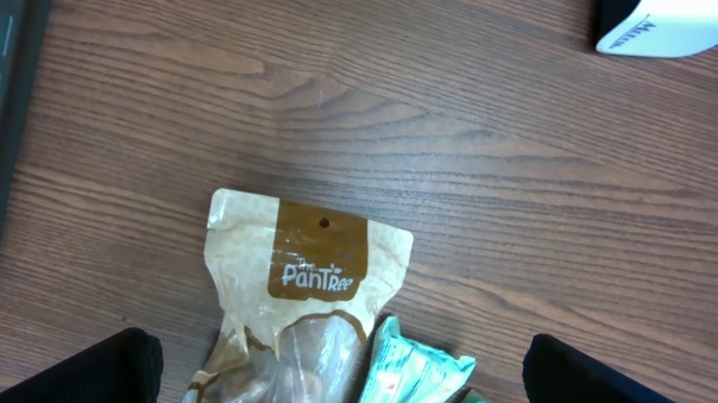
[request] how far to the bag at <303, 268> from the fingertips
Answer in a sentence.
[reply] The gap between the jaw tips and the bag at <303, 268> is about 156 millimetres.
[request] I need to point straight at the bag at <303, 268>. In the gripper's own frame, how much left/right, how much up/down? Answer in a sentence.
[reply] To line the gripper up with the bag at <303, 268> in its own frame, it should move 22 millimetres to the left and 69 millimetres down.
